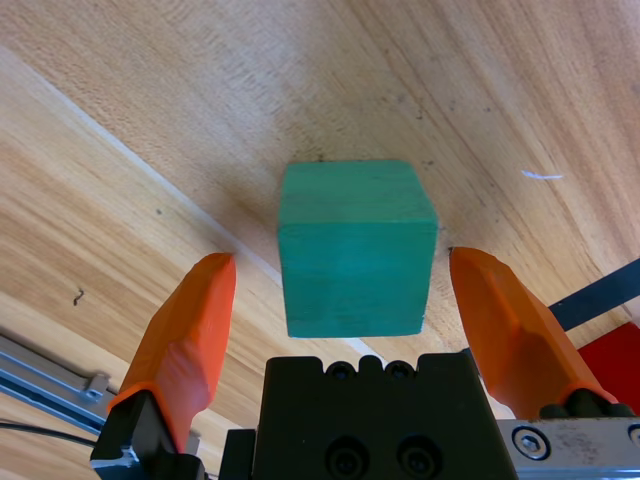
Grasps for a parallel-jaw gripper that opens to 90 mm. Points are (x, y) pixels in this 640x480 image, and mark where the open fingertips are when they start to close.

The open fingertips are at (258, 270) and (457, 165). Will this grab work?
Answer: Yes

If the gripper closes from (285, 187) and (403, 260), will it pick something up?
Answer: No

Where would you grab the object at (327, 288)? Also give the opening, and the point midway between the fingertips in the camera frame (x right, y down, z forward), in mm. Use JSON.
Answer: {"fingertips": [[254, 230], [444, 223]], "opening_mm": 63, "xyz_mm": [10, -5, 131]}

